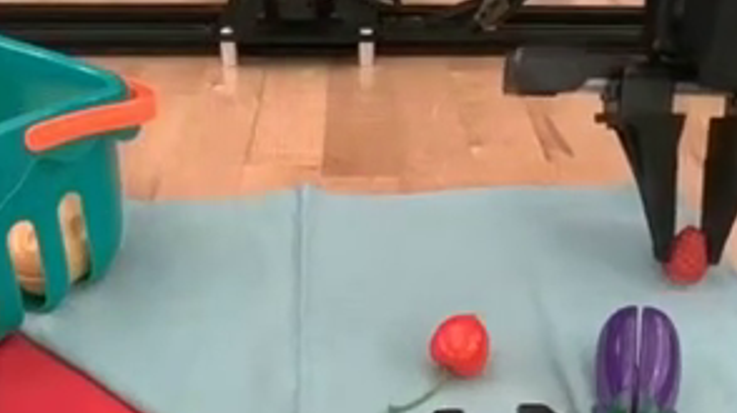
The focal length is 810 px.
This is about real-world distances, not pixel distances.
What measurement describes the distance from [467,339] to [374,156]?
211 mm

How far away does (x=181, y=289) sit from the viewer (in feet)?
1.26

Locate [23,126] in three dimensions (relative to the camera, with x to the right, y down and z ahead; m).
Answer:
(-0.126, -0.028, 0.309)

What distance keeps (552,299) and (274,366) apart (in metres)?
0.14

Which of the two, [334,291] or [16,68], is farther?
[16,68]

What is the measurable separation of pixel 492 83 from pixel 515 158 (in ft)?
0.41

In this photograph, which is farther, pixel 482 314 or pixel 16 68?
pixel 16 68

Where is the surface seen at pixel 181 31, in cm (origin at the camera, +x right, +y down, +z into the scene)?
(-14.7, -13.7, 67.6)

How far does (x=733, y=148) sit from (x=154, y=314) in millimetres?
275

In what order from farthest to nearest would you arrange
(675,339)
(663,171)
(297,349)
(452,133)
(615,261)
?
(452,133) → (615,261) → (663,171) → (297,349) → (675,339)

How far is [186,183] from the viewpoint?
482 millimetres

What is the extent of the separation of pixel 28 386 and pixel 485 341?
0.604 feet

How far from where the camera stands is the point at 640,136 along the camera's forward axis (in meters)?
0.37

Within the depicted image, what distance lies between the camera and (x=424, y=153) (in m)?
0.52

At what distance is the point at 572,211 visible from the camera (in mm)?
446

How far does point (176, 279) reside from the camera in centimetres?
39.3

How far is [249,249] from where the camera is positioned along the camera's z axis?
41.5 centimetres

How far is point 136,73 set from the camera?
63.7cm

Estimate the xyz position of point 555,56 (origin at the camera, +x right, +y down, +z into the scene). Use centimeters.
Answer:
(8.3, -6.5, 36.4)

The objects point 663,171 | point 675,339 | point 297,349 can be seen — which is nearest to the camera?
point 675,339

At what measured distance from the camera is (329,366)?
336 mm

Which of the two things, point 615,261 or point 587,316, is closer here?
point 587,316

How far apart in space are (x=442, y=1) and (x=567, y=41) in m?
0.11
